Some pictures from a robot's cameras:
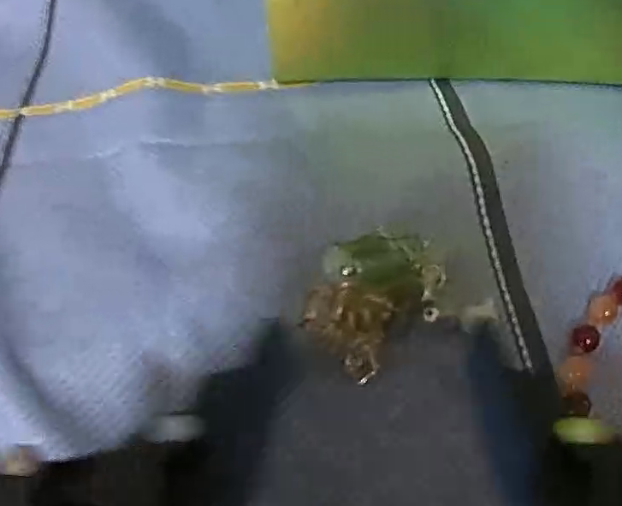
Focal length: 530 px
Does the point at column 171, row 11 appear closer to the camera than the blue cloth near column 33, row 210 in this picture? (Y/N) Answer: N.
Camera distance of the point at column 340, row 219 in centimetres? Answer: 15 cm.
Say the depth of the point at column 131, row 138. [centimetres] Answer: 17 cm.
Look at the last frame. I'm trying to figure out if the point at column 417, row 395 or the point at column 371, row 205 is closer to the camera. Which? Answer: The point at column 417, row 395.
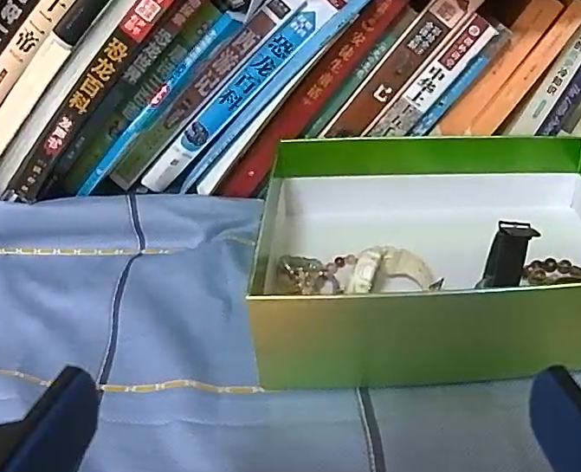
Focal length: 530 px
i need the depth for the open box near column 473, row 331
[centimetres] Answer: 27 cm.
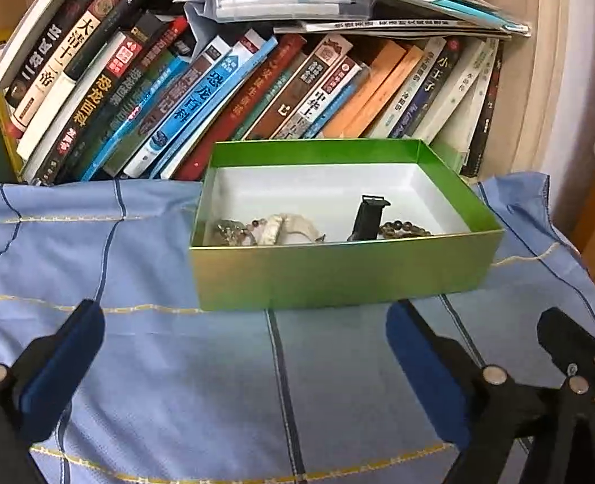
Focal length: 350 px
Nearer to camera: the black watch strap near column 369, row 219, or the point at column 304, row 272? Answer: The point at column 304, row 272.
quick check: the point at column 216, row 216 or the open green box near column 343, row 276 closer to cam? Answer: The open green box near column 343, row 276.
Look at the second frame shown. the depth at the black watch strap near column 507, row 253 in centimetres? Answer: 31 cm.
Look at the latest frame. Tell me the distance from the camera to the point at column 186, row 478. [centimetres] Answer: 18 cm.
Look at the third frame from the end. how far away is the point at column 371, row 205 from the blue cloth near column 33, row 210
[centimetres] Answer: 11 cm.
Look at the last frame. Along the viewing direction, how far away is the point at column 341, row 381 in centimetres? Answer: 25 cm.
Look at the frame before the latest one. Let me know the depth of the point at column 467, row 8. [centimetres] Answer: 37 cm.
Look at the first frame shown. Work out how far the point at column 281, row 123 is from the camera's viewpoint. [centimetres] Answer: 17 cm.
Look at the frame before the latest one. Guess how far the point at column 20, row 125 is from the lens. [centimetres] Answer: 41 cm.
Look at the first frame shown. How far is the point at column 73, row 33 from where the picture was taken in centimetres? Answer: 20 cm.
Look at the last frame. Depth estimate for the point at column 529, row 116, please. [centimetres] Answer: 36 cm.
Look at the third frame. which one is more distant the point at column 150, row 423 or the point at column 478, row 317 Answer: The point at column 478, row 317.
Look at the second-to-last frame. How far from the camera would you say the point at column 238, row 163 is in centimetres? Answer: 46 cm.
